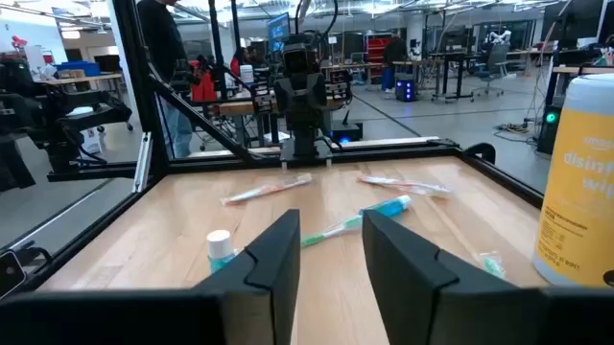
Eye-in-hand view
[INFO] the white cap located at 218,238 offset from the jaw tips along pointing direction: 16 cm
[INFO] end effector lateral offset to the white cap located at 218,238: Left: 9 cm
